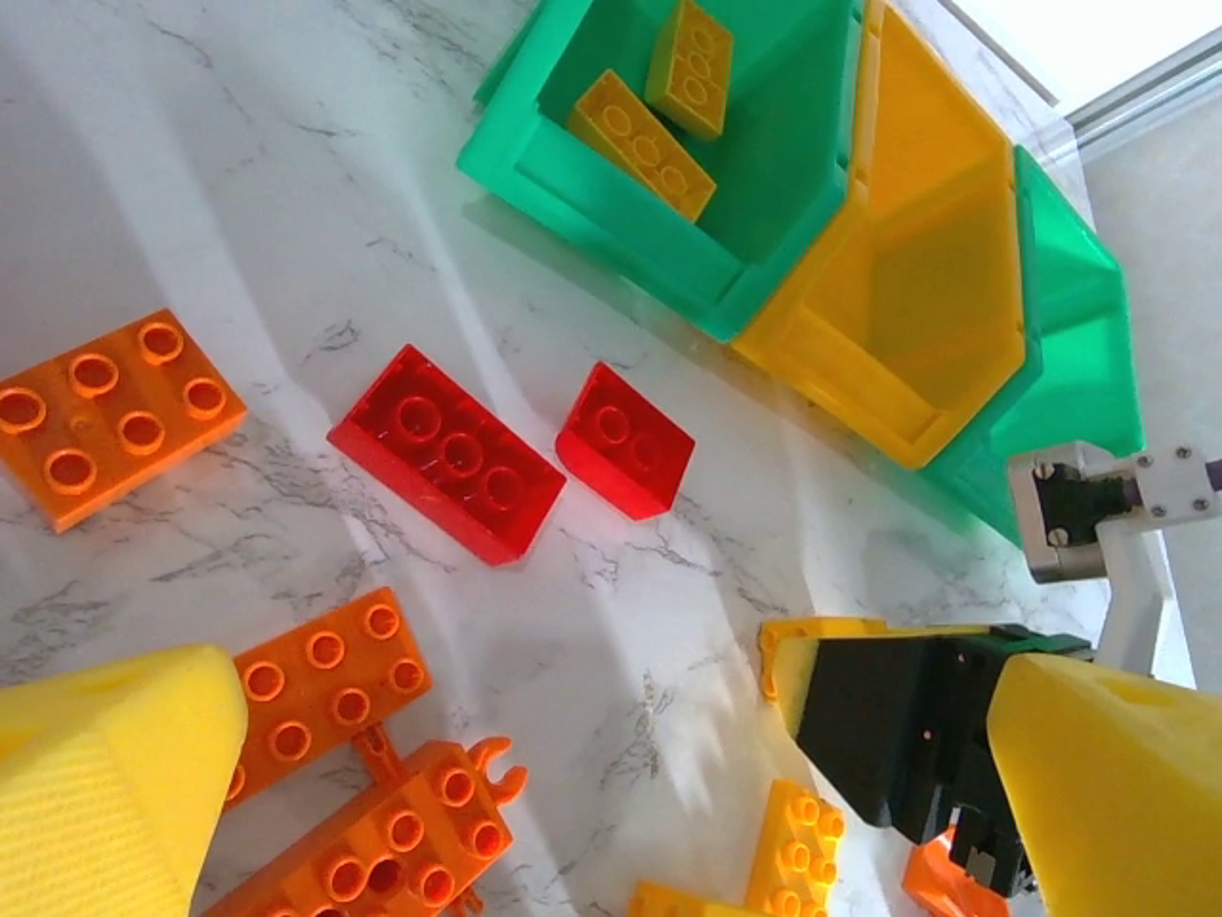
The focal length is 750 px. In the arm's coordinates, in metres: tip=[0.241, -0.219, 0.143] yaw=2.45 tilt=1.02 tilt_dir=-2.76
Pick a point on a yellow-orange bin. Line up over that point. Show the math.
Yellow-orange bin: pixel (917, 308)
Going straight down, the gripper lands at: (321, 695)
Offset right in the image ≈ 0.262 m
Offset up in the image ≈ 0.191 m
Image right, in the arm's axes = (cos(yaw), sin(yaw)) = (cos(2.45), sin(2.45)) = (-0.770, 0.638)
Image up, in the arm's axes = (-sin(yaw), cos(yaw)) = (-0.638, -0.770)
Move = offset right × image right + offset up × image up = 0.262 × (-0.770, 0.638) + 0.191 × (-0.638, -0.770) = (-0.324, 0.020) m
Target = tip + move = (0.241, -0.219) + (-0.324, 0.020) = (-0.083, -0.199) m
Distance to move = √((-0.324)² + 0.020²) = 0.325 m
Lined up before the move (within 0.02 m)? 0.325 ≥ 0.02, so no
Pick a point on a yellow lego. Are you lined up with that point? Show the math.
Yellow lego: pixel (779, 637)
Going straight down, the gripper lands at: (321, 695)
Offset right in the image ≈ 0.160 m
Offset up in the image ≈ 0.025 m
Image right, in the arm's axes = (cos(yaw), sin(yaw)) = (cos(2.45), sin(2.45)) = (-0.770, 0.638)
Image up, in the arm's axes = (-sin(yaw), cos(yaw)) = (-0.638, -0.770)
Move = offset right × image right + offset up × image up = 0.160 × (-0.770, 0.638) + 0.025 × (-0.638, -0.770) = (-0.139, 0.083) m
Target = tip + move = (0.241, -0.219) + (-0.139, 0.083) = (0.102, -0.136) m
Distance to move = √((-0.139)² + 0.083²) = 0.162 m
Lined up (within 0.02 m)? 0.162 ≥ 0.02, so no
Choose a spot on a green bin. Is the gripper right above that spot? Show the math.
Green bin: pixel (749, 213)
Going straight down, the gripper lands at: (321, 695)
Offset right in the image ≈ 0.132 m
Offset up in the image ≈ 0.185 m
Image right, in the arm's axes = (cos(yaw), sin(yaw)) = (cos(2.45), sin(2.45)) = (-0.770, 0.638)
Image up, in the arm's axes = (-sin(yaw), cos(yaw)) = (-0.638, -0.770)
Move = offset right × image right + offset up × image up = 0.132 × (-0.770, 0.638) + 0.185 × (-0.638, -0.770) = (-0.220, -0.058) m
Target = tip + move = (0.241, -0.219) + (-0.220, -0.058) = (0.021, -0.277) m
Distance to move = √((-0.220)² + (-0.058)²) = 0.228 m
Lined up (within 0.02 m)? 0.228 ≥ 0.02, so no
